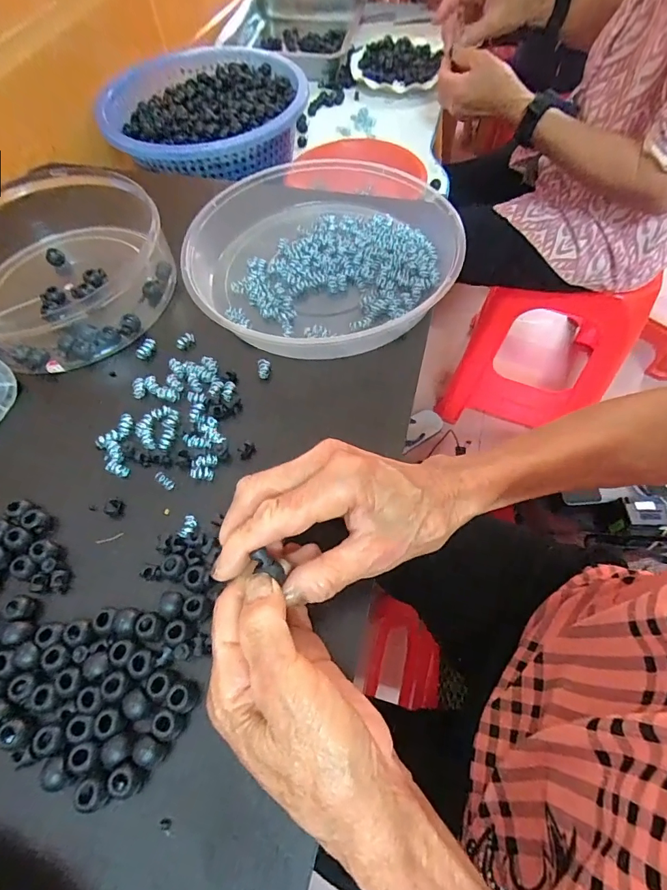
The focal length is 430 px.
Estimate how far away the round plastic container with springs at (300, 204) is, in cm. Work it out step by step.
Edge pixels: (179, 258), (463, 258)
Physical span ≈ 25.5 cm
Span in pixels = 463 - 179 = 284 px
Depth = focal length · physical span / span in pixels = 430 · 25.5 / 284 = 38.6 cm
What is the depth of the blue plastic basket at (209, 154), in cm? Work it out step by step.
Edge pixels: (96, 99), (296, 128)
Physical span ≈ 28.5 cm
Span in pixels = √((296 - 96)² + (128 - 99)²) = 202 px
Depth = focal length · physical span / span in pixels = 430 · 28.5 / 202 = 60.7 cm
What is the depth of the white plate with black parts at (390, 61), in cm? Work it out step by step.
Edge pixels: (349, 57), (438, 71)
Physical span ≈ 16.2 cm
Span in pixels = √((438 - 349)² + (71 - 57)²) = 90 px
Depth = focal length · physical span / span in pixels = 430 · 16.2 / 90 = 77.4 cm
